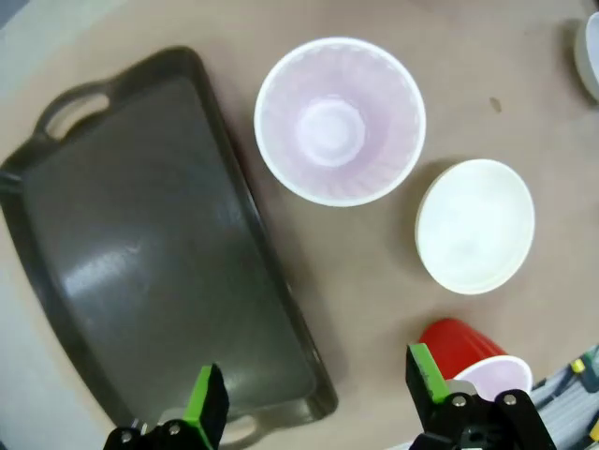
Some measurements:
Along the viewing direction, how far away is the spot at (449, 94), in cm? ~27.6 cm
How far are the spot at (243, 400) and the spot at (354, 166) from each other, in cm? ~27.6 cm
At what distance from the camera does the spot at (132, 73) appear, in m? ~0.255 m
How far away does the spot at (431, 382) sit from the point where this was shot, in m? ~0.100 m
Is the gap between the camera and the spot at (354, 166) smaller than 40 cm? yes
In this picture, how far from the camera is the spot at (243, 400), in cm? ~34.8 cm
